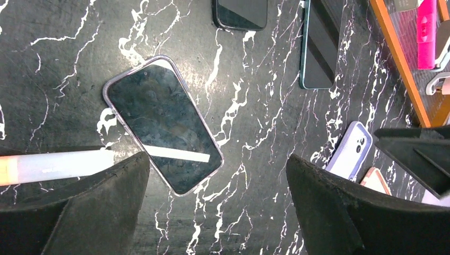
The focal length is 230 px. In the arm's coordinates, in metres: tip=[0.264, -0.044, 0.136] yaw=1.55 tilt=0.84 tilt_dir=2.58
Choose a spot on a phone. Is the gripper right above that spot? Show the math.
Phone: pixel (147, 96)
Going straight down, the gripper lands at: (166, 129)
Error right in the image ≈ -0.018 m
Error up in the image ≈ 0.034 m
Image right, in the arm's axes = (cos(yaw), sin(yaw)) = (cos(1.55), sin(1.55)) = (0.021, 1.000)
Image up, in the arm's axes = (-sin(yaw), cos(yaw)) = (-1.000, 0.021)
Move = error right × image right + error up × image up = -0.018 × (0.021, 1.000) + 0.034 × (-1.000, 0.021) = (-0.034, -0.017) m
Goal = tip + move = (0.264, -0.044) + (-0.034, -0.017) = (0.230, -0.061) m
Length of the move = √((-0.034)² + (-0.017)²) = 0.038 m
Lined up (within 0.02 m)? 0.038 ≥ 0.02, so no
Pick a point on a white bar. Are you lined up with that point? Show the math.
White bar: pixel (159, 151)
Going straight down, the gripper lands at: (166, 129)
Error right in the image ≈ -0.007 m
Error up in the image ≈ -0.024 m
Image right, in the arm's axes = (cos(yaw), sin(yaw)) = (cos(1.55), sin(1.55)) = (0.021, 1.000)
Image up, in the arm's axes = (-sin(yaw), cos(yaw)) = (-1.000, 0.021)
Move = error right × image right + error up × image up = -0.007 × (0.021, 1.000) + (-0.024) × (-1.000, 0.021) = (0.024, -0.008) m
Goal = tip + move = (0.264, -0.044) + (0.024, -0.008) = (0.288, -0.052) m
Length of the move = √(0.024² + (-0.008)²) = 0.025 m
Lined up (within 0.02 m)? 0.025 ≥ 0.02, so no
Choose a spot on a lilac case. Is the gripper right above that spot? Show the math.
Lilac case: pixel (351, 154)
Going straight down, the gripper lands at: (166, 129)
Error right in the image ≈ 0.352 m
Error up in the image ≈ -0.081 m
Image right, in the arm's axes = (cos(yaw), sin(yaw)) = (cos(1.55), sin(1.55)) = (0.021, 1.000)
Image up, in the arm's axes = (-sin(yaw), cos(yaw)) = (-1.000, 0.021)
Move = error right × image right + error up × image up = 0.352 × (0.021, 1.000) + (-0.081) × (-1.000, 0.021) = (0.088, 0.350) m
Goal = tip + move = (0.264, -0.044) + (0.088, 0.350) = (0.352, 0.306) m
Length of the move = √(0.088² + 0.350²) = 0.361 m
Lined up (within 0.02 m)? 0.361 ≥ 0.02, so no
